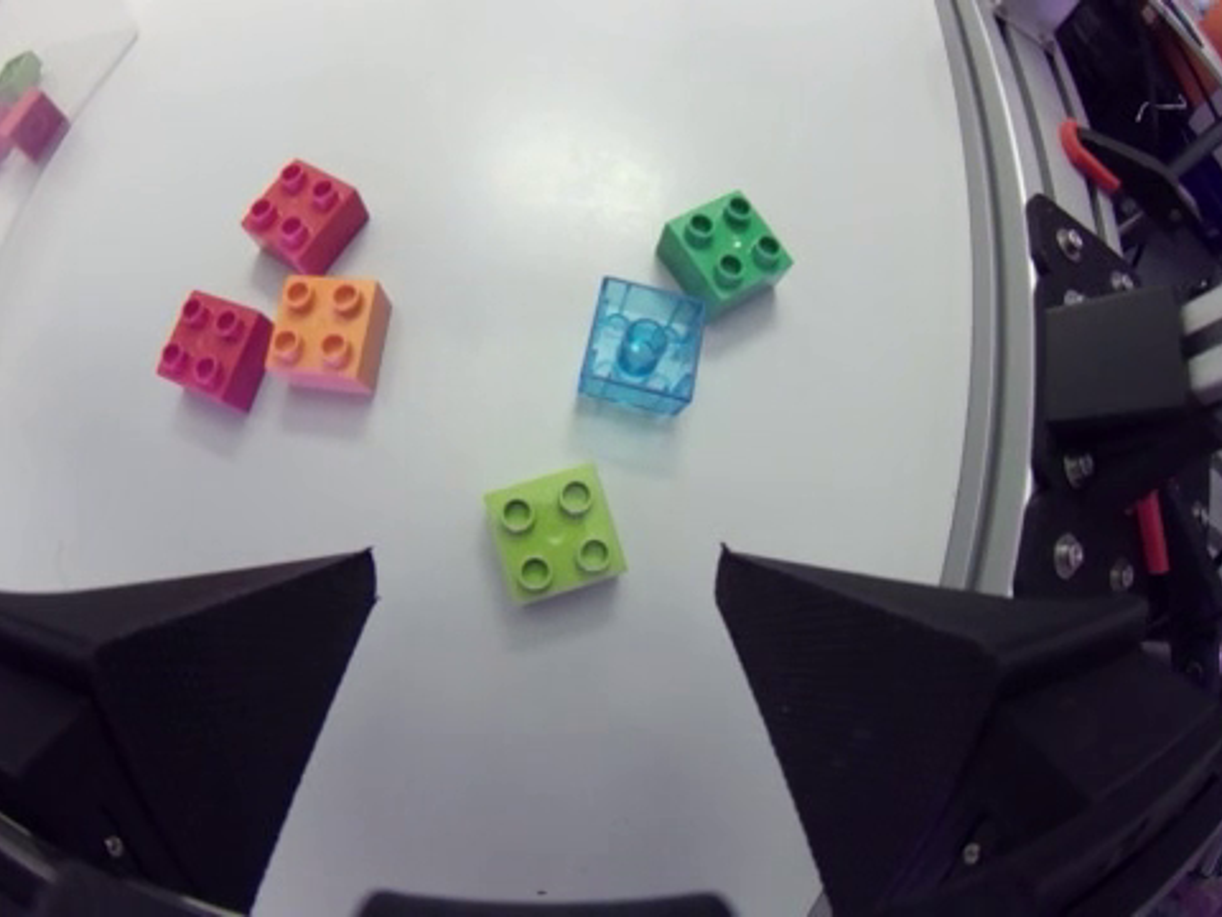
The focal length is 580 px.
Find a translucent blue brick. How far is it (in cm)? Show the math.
Pixel: (637, 373)
Edges: (592, 334), (698, 361)
Size in pixels = √((698 − 592)² + (361 − 334)²) = 109 px
Real size ≈ 3.1 cm
Distance = focal length × real size / size in pixels = 580 × 3.1 / 109 = 16.5 cm
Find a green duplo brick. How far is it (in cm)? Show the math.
Pixel: (548, 513)
Edges: (499, 550), (612, 517)
Size in pixels = √((612 − 499)² + (550 − 517)²) = 118 px
Real size ≈ 3.1 cm
Distance = focal length × real size / size in pixels = 580 × 3.1 / 118 = 15.2 cm
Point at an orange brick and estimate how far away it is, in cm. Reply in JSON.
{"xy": [332, 314], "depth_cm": 16.5}
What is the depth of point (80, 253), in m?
0.193
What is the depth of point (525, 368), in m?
0.181
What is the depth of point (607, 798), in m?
0.151
